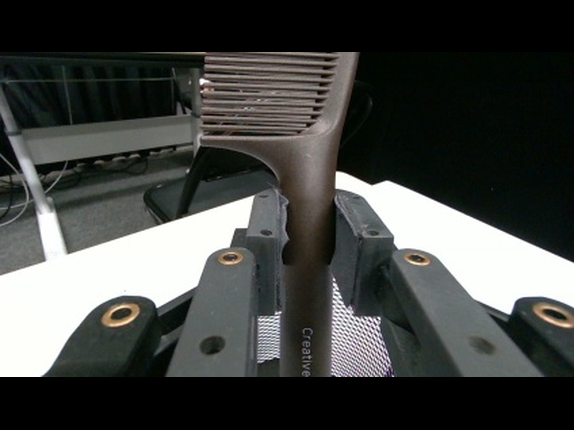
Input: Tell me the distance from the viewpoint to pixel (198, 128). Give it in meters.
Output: 1.528
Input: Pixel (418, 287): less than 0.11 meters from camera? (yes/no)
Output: Yes
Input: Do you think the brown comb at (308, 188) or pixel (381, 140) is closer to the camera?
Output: brown comb at (308, 188)
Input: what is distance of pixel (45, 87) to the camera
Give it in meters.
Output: 1.387
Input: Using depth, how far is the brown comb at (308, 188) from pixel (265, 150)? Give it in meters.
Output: 0.019
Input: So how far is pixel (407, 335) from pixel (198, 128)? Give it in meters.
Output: 1.612
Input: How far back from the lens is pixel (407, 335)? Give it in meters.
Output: 0.070
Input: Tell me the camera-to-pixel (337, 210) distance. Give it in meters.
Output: 0.097
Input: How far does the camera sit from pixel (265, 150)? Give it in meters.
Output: 0.097
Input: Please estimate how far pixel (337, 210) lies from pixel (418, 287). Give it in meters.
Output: 0.040
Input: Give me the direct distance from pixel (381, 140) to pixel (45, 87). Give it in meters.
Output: 1.582
